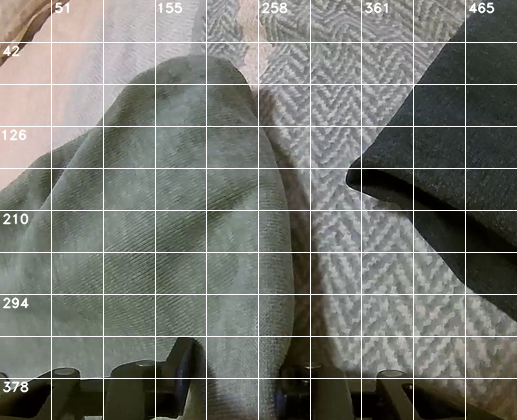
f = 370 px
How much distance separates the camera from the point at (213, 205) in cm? 12.9 cm
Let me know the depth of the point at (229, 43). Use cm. 21.3 cm
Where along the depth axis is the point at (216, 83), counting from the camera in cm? 15.0 cm
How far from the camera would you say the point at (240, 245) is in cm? 12.1 cm
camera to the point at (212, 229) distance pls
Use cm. 12.9 cm
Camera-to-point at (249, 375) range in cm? 10.1 cm
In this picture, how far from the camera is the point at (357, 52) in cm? 16.1 cm
